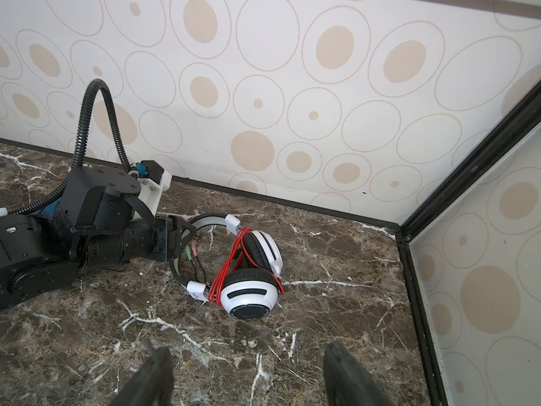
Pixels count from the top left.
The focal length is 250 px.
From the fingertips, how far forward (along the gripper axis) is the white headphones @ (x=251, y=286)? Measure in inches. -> 8.9
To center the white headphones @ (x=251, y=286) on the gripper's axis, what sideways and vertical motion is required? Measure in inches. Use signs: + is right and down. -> (0.2, 6.7)
